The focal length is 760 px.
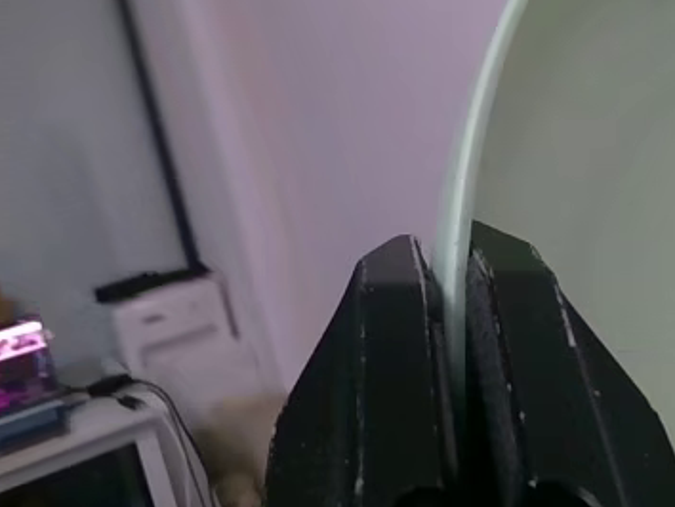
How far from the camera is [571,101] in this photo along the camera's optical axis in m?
0.117

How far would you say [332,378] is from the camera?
0.069 m

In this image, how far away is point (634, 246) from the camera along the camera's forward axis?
0.407ft

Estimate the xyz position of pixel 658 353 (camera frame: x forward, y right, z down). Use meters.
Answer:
(0.124, 0.053, 0.017)

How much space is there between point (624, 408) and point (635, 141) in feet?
0.237

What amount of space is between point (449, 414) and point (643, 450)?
0.017 m

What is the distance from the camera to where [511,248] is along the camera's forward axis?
0.081 metres

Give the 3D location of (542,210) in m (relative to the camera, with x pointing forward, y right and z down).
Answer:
(0.114, 0.031, -0.007)

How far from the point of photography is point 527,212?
112 millimetres

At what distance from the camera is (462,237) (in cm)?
8.3

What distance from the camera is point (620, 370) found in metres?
0.069

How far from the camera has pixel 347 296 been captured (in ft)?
0.248

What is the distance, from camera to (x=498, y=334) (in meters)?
0.071

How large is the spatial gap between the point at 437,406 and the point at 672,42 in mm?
96

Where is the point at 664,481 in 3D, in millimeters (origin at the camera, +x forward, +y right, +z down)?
(62, 27, 19)

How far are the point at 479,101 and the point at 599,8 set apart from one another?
0.044 meters
